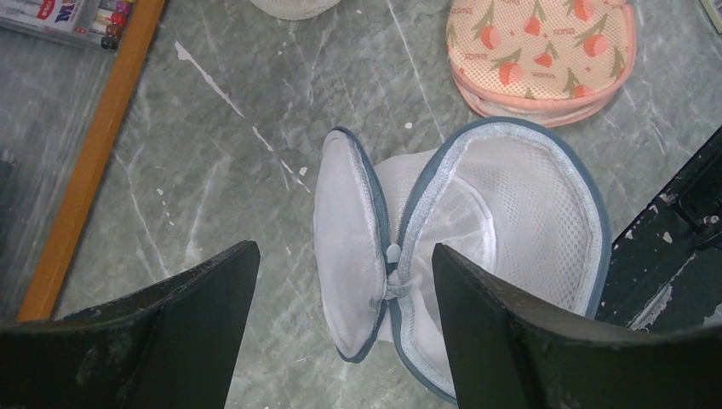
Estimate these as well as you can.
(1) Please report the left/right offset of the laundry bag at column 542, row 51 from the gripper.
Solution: 18.3 centimetres right.
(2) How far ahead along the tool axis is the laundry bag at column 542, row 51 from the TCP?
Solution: Approx. 26.5 centimetres.
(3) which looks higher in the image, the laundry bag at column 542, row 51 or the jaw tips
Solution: The laundry bag at column 542, row 51.
